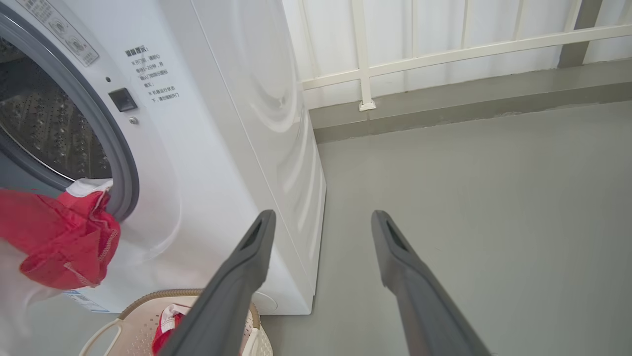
A straight line from the white railing at (365, 64) to the point at (382, 204) would be 0.653 metres long.
The depth at the white railing at (365, 64) is 1.021 metres.
In this image, the depth of the point at (528, 215) is roughly 0.575 metres.
Looking through the camera, the point at (430, 224) is about 0.629 metres away.
